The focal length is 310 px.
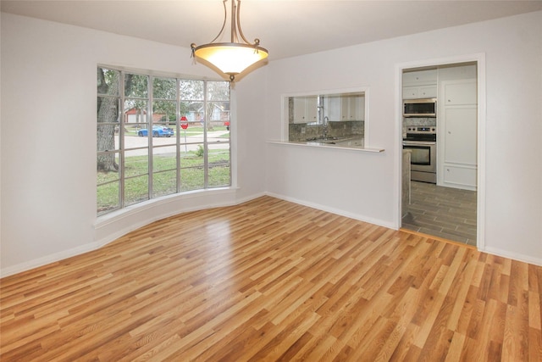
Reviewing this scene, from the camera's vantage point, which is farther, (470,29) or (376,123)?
(376,123)

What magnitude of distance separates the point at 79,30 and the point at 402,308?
4315 millimetres

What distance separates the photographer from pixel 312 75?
16.6 ft

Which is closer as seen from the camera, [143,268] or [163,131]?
[143,268]

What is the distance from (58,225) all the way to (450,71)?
7.26 metres

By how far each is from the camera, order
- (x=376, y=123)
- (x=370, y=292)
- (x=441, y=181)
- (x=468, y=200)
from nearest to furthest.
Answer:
(x=370, y=292) → (x=376, y=123) → (x=468, y=200) → (x=441, y=181)

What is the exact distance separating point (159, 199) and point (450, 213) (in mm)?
4623

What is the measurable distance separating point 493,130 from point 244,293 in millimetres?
3158

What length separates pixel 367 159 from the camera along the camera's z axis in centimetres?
453

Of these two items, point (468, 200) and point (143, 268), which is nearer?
point (143, 268)

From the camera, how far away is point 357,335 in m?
2.20

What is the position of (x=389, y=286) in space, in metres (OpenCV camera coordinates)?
(1.09, 0.97, 2.83)

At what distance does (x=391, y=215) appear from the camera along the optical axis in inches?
171

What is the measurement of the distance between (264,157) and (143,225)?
2.57 metres

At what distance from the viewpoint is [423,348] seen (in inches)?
81.4

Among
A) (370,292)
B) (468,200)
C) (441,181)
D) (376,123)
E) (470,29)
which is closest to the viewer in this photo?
(370,292)

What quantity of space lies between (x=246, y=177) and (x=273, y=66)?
2.10m

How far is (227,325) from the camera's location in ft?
7.54

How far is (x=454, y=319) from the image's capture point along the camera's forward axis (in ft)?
7.74

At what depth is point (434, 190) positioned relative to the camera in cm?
643

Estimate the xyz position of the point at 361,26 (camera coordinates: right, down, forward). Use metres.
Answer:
(1.04, -1.77, 3.54)

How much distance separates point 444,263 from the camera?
129 inches

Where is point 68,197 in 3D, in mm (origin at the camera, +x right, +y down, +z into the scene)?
(-2301, 192, 3486)
